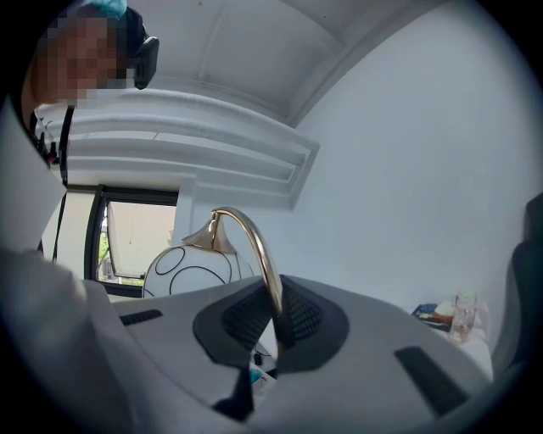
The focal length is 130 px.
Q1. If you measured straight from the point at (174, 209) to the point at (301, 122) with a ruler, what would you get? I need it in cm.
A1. They're about 146 cm apart.

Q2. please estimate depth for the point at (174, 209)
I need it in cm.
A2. It's roughly 96 cm from the lens.

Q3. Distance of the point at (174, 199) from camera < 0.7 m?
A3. No.

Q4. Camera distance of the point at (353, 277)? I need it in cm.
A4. 67 cm from the camera.

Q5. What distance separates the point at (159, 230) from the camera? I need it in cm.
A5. Roughly 86 cm.

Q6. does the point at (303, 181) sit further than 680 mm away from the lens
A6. Yes.

